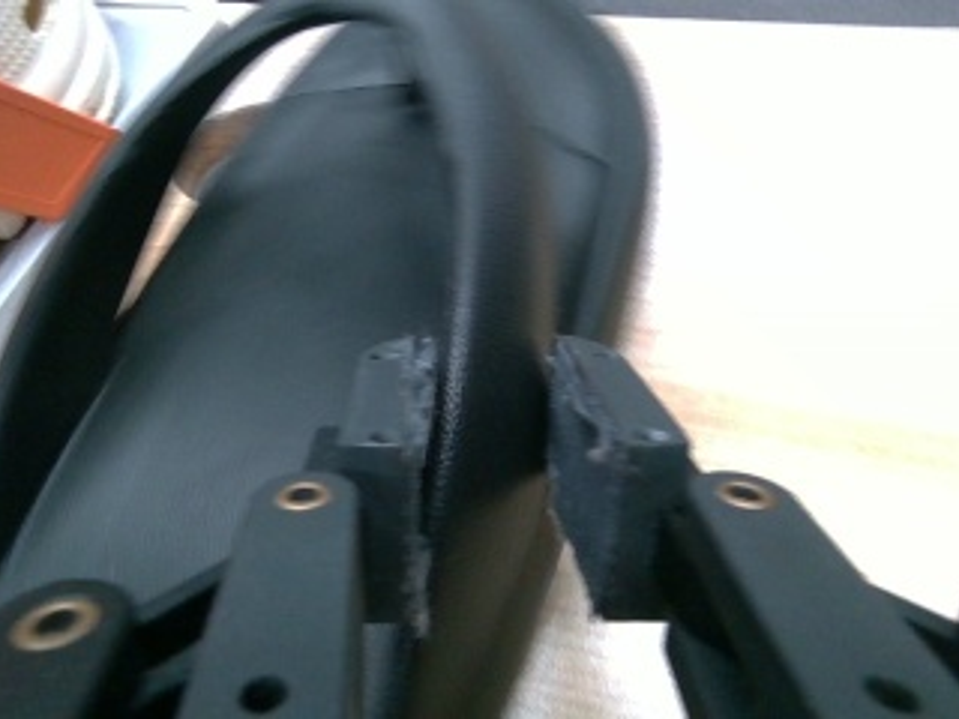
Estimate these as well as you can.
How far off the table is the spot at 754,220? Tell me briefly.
Relative to the table, the height of the spot at 754,220 is 0.0 inches.
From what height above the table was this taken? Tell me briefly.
The lens's height over the table is 5.1 inches.
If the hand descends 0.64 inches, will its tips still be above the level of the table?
Yes
